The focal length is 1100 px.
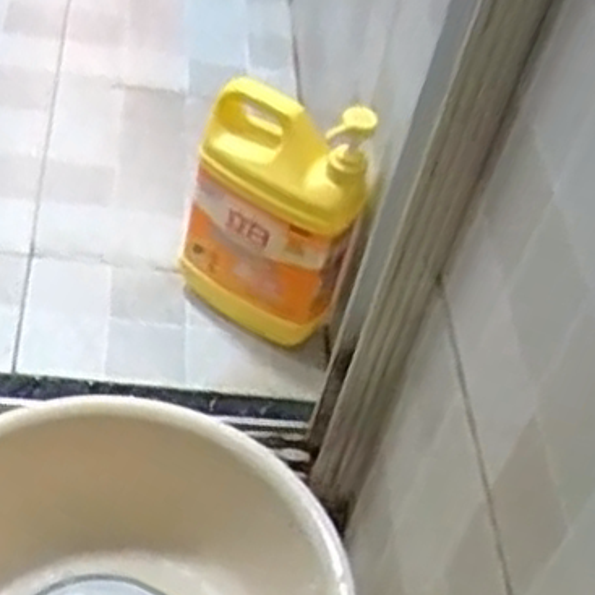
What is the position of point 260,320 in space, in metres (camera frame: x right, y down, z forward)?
(-0.034, 0.020, 0.980)

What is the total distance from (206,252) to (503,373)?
1.416 ft

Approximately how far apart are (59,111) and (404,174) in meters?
0.515

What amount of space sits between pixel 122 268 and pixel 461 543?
495 mm

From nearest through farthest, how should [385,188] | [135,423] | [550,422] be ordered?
1. [550,422]
2. [135,423]
3. [385,188]

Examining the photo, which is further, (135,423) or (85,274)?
(85,274)

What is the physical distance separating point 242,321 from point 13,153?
0.335m

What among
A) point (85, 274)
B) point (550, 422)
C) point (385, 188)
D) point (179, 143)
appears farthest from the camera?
point (179, 143)

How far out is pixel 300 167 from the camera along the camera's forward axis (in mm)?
920

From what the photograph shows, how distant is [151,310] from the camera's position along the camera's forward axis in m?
1.002

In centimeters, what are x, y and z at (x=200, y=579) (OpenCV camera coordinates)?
(-7.3, 21.2, 81.7)

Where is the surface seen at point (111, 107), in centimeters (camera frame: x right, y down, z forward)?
(-20.6, -20.9, 120.2)

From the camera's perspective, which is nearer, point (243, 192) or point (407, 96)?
point (243, 192)

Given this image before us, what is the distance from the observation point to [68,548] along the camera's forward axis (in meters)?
0.832

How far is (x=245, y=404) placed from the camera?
93.5 centimetres

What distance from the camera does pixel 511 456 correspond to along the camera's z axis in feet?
1.879

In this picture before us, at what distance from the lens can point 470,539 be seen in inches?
24.54

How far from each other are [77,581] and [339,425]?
235mm

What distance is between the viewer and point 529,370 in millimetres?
567

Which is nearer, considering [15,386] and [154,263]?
[15,386]

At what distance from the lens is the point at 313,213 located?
2.951 ft

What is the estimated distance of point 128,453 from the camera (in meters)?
0.798

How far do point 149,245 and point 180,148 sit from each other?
0.487 feet
